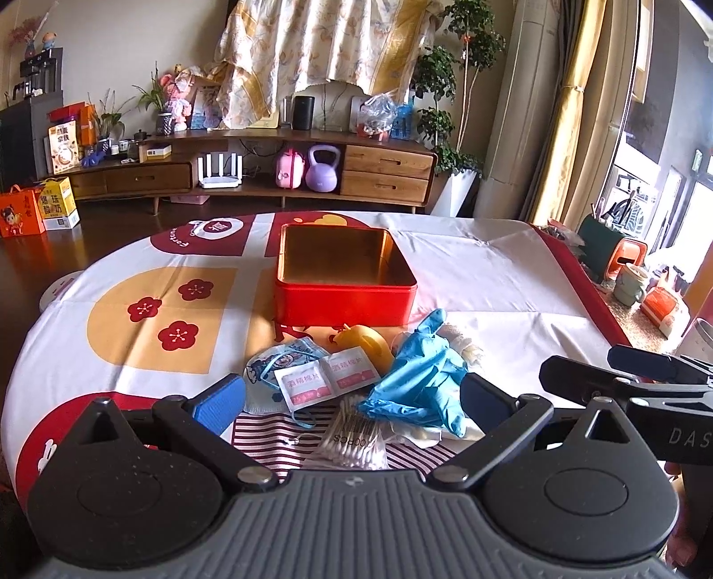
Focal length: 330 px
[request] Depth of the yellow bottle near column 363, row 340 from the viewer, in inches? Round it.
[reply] 14 in
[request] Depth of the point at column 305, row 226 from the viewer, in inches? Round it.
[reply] 21 in
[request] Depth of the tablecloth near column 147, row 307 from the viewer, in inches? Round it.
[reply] 16 in
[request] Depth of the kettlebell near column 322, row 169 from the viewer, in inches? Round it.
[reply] 67 in
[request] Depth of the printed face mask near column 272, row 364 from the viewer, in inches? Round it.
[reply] 13 in
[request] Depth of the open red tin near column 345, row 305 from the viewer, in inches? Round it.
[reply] 16 in
